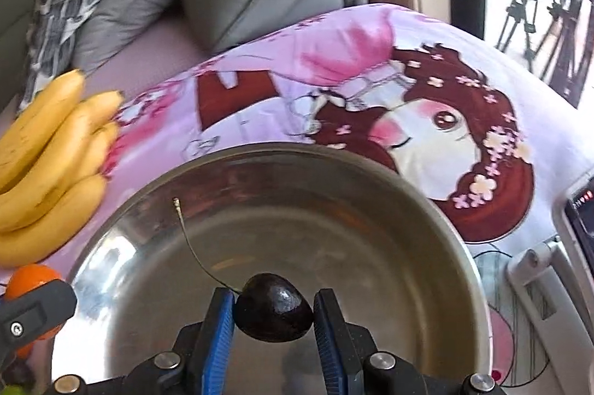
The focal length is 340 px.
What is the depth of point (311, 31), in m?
0.36
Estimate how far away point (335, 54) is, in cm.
31.0
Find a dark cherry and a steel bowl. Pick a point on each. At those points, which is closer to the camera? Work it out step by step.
Dark cherry: pixel (274, 307), depth ~ 11.2 cm
Steel bowl: pixel (428, 217), depth ~ 14.8 cm
Comparison: 11.2 < 14.8
Answer: dark cherry
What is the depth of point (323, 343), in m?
0.10
